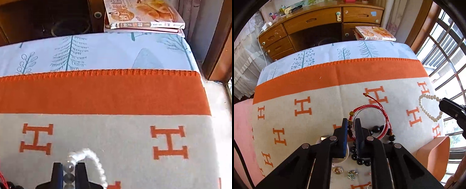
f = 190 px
Give me the range from the camera to point [45, 137]. Approximately 9.0 inches.
Please compare point [93, 165] and point [41, 20] and say which is nearer to the camera. Point [93, 165] is closer.
Camera distance of point [20, 171]? Roughly 7.9 inches from the viewpoint.
What's the z-distance of point [22, 182] from the camera? Its depth is about 7.6 inches.
Quick one: depth of point [200, 172]? Maybe 8.0 inches.
